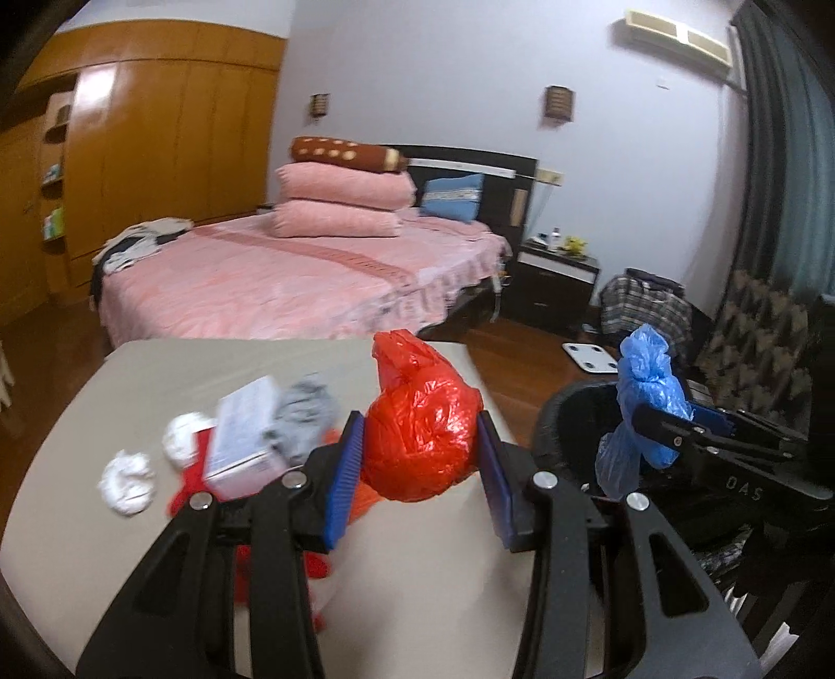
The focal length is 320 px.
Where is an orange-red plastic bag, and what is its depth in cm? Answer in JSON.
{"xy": [418, 448], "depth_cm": 10.4}
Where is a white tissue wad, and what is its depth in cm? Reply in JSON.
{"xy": [178, 439], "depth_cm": 20.4}
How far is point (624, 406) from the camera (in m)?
0.17
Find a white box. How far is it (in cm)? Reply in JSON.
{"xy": [241, 463], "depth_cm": 17.7}
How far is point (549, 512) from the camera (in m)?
0.06
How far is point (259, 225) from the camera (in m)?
1.59
